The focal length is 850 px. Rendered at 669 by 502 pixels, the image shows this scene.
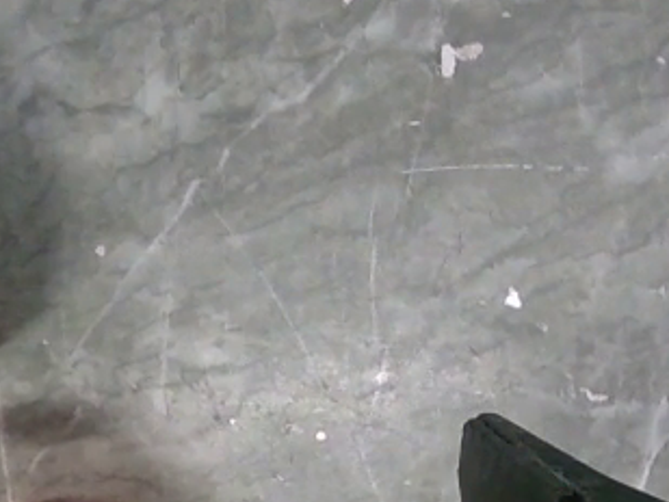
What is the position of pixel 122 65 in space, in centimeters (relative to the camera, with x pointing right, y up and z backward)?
(-6.5, 5.6, -25.8)

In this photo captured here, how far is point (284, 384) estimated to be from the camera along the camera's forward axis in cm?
27.6

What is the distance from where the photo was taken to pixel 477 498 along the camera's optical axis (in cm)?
14.1

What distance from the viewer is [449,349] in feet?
0.833

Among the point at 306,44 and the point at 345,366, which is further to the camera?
the point at 345,366

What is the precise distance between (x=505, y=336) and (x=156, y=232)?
0.371 ft

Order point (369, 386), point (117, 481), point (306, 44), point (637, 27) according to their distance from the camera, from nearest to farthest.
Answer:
point (637, 27)
point (306, 44)
point (369, 386)
point (117, 481)

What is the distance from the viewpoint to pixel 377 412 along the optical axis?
0.268 meters

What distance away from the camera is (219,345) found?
0.915 ft

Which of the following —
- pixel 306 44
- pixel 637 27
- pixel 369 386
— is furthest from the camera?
pixel 369 386

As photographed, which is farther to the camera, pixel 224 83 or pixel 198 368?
pixel 198 368

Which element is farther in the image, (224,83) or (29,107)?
(29,107)

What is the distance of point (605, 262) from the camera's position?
23.2cm

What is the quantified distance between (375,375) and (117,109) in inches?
4.52

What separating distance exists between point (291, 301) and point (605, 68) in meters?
0.110

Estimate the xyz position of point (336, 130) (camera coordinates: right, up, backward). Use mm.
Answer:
(0, 33, -244)

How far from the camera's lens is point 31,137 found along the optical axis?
0.276 m

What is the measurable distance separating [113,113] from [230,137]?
0.132ft

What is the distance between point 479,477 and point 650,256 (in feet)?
0.365

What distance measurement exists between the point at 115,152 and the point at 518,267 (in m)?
0.128

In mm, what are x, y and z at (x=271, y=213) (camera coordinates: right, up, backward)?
(-19, 11, -258)

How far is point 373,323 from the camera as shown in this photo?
25.9cm

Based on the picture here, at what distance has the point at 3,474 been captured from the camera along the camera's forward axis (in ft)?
1.095
